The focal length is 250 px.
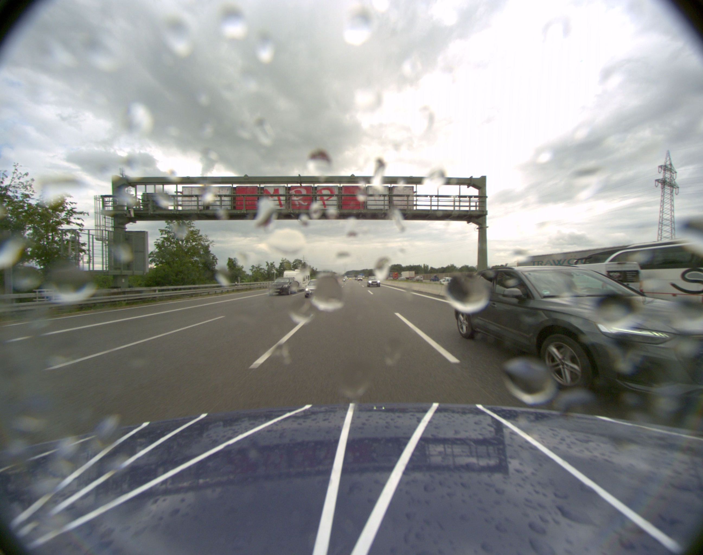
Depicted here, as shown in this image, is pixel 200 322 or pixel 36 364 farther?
pixel 200 322

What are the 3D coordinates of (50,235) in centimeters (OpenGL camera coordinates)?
(-2976, 443, -2429)

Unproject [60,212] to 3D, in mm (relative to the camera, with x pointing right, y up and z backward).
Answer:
(-29873, 6891, -25257)

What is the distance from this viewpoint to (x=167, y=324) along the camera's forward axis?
31.4 feet

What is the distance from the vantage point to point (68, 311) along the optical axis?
12.8 meters

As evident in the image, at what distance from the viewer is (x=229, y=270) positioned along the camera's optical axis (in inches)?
2506

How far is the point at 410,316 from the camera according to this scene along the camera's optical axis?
32.7 ft

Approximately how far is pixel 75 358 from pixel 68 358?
116 mm

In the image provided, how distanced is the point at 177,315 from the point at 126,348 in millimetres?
6059

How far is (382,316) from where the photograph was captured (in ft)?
32.8

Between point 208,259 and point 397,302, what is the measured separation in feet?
160

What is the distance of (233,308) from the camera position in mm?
14516

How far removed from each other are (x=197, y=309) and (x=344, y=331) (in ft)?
35.5

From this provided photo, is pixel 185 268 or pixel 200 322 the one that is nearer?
pixel 200 322

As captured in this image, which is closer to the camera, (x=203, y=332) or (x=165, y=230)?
(x=203, y=332)

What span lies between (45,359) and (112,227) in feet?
51.2

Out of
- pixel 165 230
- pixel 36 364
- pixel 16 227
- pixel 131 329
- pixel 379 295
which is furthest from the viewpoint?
pixel 165 230

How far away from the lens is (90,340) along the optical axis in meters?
7.34

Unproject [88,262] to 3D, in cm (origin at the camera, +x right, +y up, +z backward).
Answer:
(-1580, 109, -1477)

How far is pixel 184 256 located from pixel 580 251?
174 ft

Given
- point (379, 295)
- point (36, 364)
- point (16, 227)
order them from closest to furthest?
point (36, 364) → point (379, 295) → point (16, 227)

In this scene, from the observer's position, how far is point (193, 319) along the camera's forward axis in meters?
10.7

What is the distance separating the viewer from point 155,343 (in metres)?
6.73
